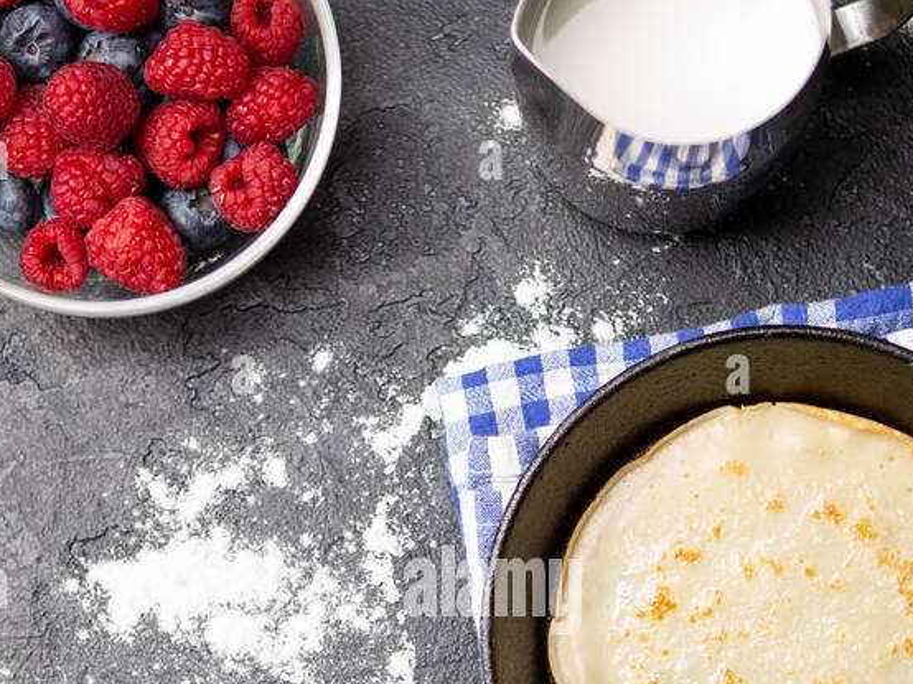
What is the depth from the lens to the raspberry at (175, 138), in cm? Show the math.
Opposite edges: (134, 142), (226, 142)
Physical span across the line of sight ≈ 2.4 cm
Span in pixels = 226 - 134 = 92 px
Focal length ≈ 2260 px
Depth = focal length * physical span / span in pixels = 2260 * 2.4 / 92 = 59.0 cm
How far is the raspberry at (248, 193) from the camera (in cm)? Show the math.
Opposite edges: (221, 215), (291, 162)
Physical span across the line of sight ≈ 2.4 cm
Span in pixels = sqrt((291 - 221)^2 + (215 - 162)^2) = 88 px
Depth = focal length * physical span / span in pixels = 2260 * 2.4 / 88 = 61.6 cm
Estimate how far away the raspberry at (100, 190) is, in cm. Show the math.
Opposite edges: (50, 184), (146, 184)
Physical span across the line of sight ≈ 2.5 cm
Span in pixels = 146 - 50 = 96 px
Depth = focal length * physical span / span in pixels = 2260 * 2.5 / 96 = 58.9 cm
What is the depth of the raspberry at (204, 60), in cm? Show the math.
Opposite edges: (144, 66), (251, 67)
Physical span across the line of sight ≈ 2.8 cm
Span in pixels = sqrt((251 - 144)^2 + (67 - 66)^2) = 107 px
Depth = focal length * physical span / span in pixels = 2260 * 2.8 / 107 = 59.1 cm
